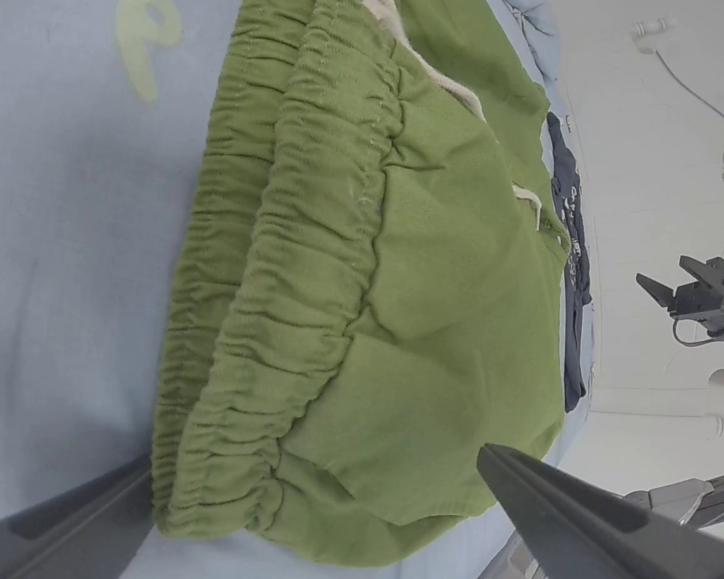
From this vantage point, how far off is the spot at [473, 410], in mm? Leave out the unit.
111
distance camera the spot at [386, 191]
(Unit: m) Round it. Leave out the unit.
0.09
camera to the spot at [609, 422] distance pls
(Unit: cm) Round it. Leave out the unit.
79
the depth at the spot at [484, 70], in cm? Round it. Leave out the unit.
21
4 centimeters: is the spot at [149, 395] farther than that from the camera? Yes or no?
yes
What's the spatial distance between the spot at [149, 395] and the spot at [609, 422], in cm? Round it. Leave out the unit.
112
